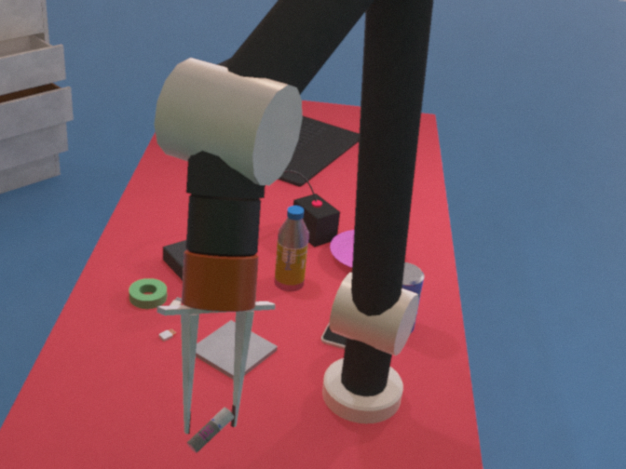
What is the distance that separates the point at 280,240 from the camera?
1.544 m

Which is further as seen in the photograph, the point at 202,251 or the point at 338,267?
the point at 338,267

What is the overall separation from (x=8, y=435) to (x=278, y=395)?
409mm

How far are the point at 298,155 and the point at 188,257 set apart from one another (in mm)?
1268

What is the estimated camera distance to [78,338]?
1430mm

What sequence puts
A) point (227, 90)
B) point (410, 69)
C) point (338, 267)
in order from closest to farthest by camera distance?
point (227, 90)
point (410, 69)
point (338, 267)

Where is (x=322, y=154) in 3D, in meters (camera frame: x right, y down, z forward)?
(0.024, -0.196, 2.057)

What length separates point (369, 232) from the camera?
1.128 m

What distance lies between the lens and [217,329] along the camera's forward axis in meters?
1.465

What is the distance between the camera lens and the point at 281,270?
1573 mm

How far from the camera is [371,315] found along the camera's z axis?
1.230m

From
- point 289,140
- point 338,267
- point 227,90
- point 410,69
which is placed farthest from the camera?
point 338,267

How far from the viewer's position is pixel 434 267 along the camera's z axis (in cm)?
170.4

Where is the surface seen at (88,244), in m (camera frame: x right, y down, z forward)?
(-0.728, 0.032, 2.737)

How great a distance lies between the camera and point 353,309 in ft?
4.067

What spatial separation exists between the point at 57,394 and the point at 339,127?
1.121m

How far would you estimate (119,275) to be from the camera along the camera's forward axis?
5.211ft

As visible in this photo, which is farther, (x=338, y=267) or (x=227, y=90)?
(x=338, y=267)

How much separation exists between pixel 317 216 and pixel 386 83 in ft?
2.420

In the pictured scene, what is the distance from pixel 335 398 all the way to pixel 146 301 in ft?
1.324

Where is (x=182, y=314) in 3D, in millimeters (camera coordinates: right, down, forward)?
(-124, 76, 800)

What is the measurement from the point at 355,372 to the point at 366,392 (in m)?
0.039

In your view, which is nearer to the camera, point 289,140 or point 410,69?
point 289,140
